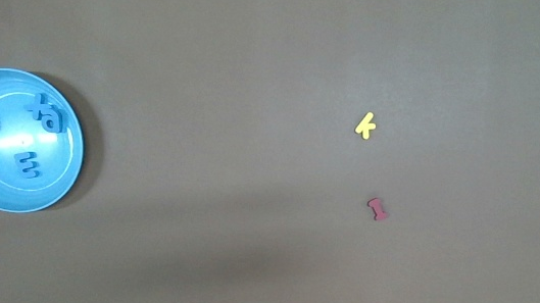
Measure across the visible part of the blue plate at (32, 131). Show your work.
Actual size ≈ 18.8 cm
Edge pixels: (33, 74), (33, 210)
Size in pixels = 210 - 74 = 136 px
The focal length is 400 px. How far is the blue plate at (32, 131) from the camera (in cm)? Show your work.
Distance = focal length * actual size / size in pixels = 400 * 18.8 / 136 = 55.3 cm
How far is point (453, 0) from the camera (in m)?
0.531
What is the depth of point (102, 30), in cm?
54.1
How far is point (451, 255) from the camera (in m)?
0.585
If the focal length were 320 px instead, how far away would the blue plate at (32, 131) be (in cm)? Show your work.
Distance = focal length * actual size / size in pixels = 320 * 18.8 / 136 = 44.2 cm
